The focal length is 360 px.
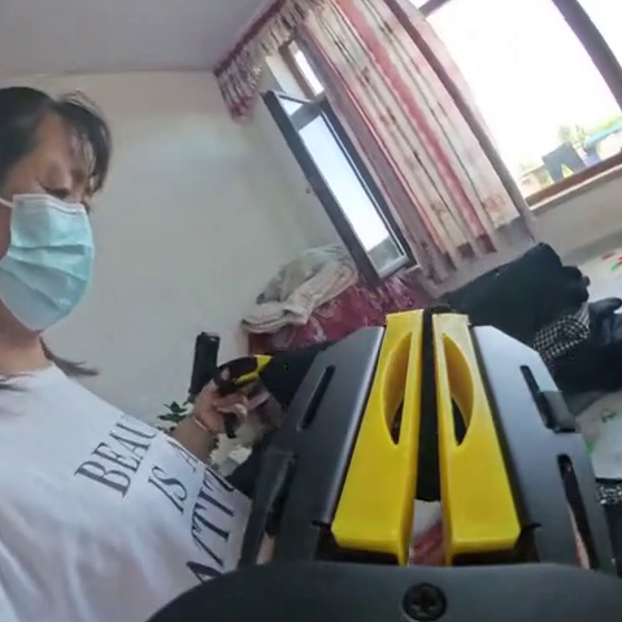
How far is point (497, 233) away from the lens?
202.7 cm

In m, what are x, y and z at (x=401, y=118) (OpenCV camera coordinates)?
(0.537, -1.271, 2.180)

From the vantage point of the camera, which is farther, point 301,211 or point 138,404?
point 301,211

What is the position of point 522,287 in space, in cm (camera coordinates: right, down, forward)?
(52.9, -6.4, 81.8)

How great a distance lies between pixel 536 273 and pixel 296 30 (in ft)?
8.781

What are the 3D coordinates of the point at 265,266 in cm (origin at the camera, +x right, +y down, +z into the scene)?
(-32.6, -30.8, 261.7)

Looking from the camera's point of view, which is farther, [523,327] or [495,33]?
[495,33]

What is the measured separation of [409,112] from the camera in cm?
213.4

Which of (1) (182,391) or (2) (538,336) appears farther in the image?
(1) (182,391)

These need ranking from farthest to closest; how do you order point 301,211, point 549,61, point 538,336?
point 301,211, point 549,61, point 538,336

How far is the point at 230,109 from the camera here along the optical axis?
115.56 inches

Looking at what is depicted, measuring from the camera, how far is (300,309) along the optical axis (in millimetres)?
2023

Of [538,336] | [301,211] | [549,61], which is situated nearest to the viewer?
[538,336]

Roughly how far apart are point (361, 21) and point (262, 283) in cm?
195.2

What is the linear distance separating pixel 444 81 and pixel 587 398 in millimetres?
2058

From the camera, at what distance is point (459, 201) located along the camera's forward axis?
2142 millimetres

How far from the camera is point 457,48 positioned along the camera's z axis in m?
1.957

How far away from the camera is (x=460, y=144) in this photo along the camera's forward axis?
2014 mm

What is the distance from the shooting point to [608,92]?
1494mm

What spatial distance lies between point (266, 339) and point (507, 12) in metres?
2.611

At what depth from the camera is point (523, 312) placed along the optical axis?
819 millimetres

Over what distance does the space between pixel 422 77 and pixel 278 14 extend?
1347 millimetres

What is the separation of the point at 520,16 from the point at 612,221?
1475mm
